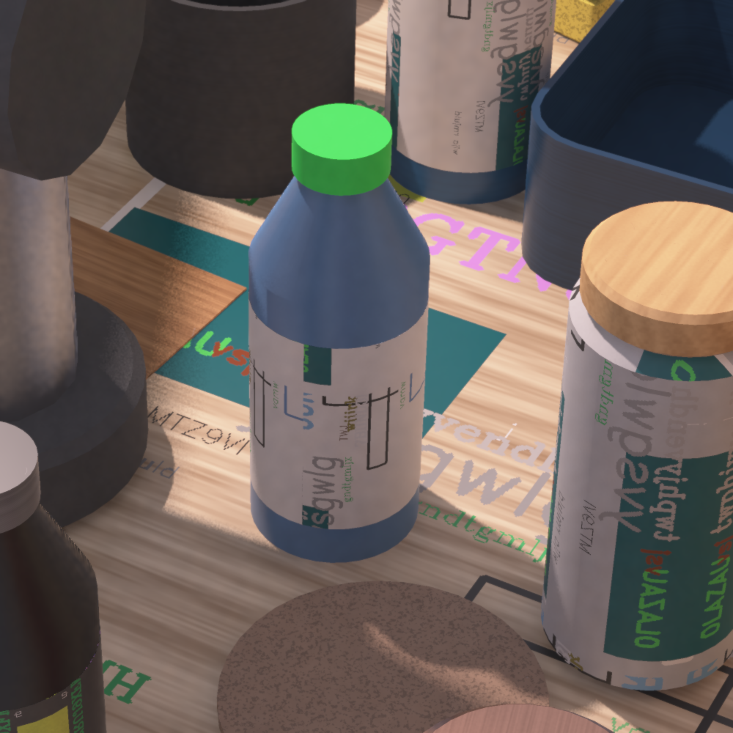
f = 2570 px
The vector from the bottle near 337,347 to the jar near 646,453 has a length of 10.7 centimeters.
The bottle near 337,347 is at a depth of 78.6 centimeters.
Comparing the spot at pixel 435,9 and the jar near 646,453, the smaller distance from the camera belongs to the jar near 646,453.
